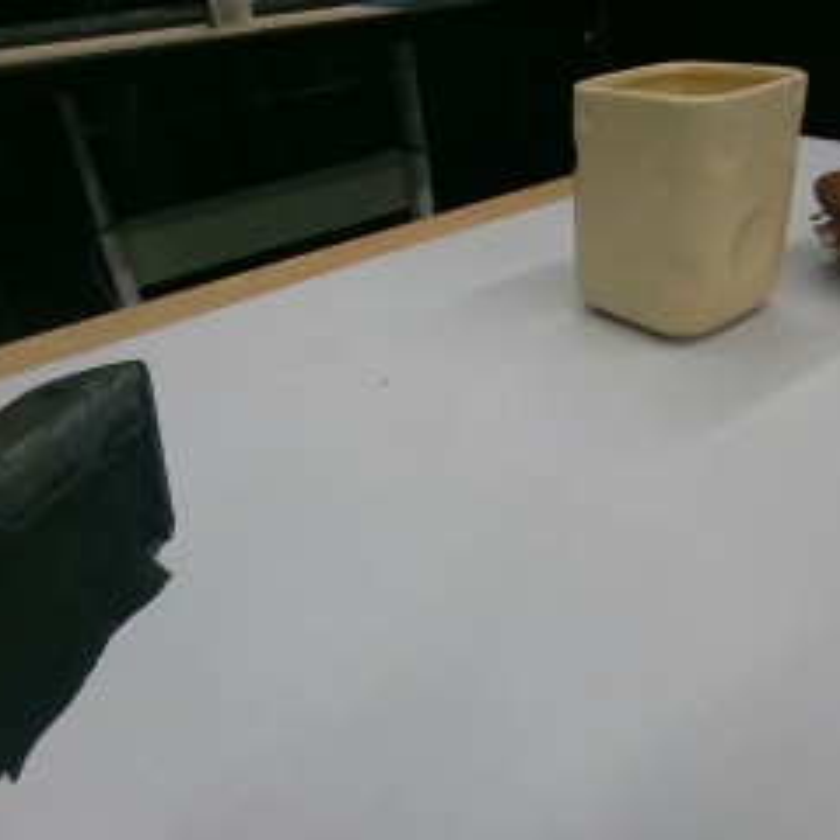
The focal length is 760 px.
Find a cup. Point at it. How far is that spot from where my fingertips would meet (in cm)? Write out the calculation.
Where the fingertips would meet: at (554, 433), depth ≈ 11.2 cm
Cup: at (684, 124), depth ≈ 30.4 cm
Forward = object depth − fingertip depth = 30.4 − 11.2 = 19.2 cm
Right of the fingertips ≈ 7.0 cm
Down from the fingertips ≈ -12.1 cm
Straight-line distance = √(forward² + right² + down²) = √(19.2² + 7.0² + (-12.1)²) = 23.7 cm
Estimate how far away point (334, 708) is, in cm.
20.1
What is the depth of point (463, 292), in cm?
43.8
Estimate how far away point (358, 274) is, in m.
0.474
